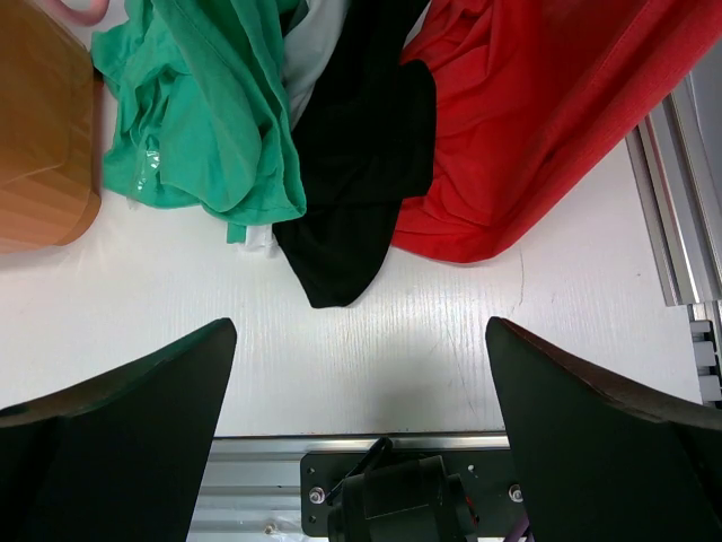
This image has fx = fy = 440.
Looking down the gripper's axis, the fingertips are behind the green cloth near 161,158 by 10.4 inches.
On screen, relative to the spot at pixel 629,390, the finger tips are higher.
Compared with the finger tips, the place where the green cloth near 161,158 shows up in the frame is higher.
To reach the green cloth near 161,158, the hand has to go left.
